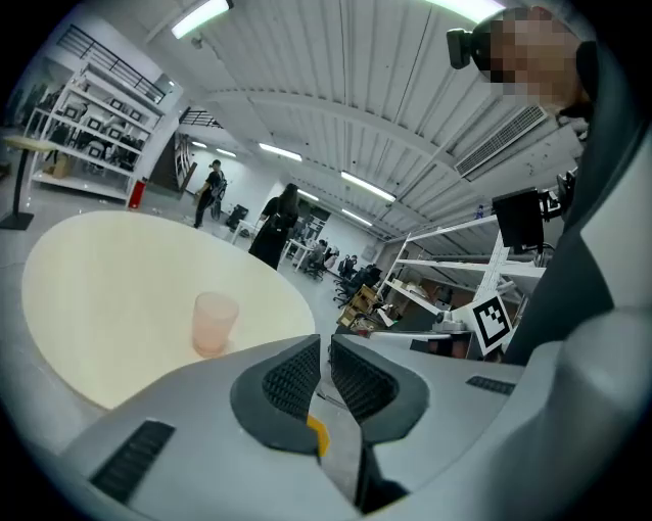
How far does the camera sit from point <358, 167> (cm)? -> 318 centimetres.
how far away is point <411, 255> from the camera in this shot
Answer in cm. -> 298 centimetres.
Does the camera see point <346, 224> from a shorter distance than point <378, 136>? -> No.
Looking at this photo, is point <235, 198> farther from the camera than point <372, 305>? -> Yes.
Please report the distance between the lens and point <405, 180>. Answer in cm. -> 272 centimetres.
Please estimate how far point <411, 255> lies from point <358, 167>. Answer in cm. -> 232 centimetres.
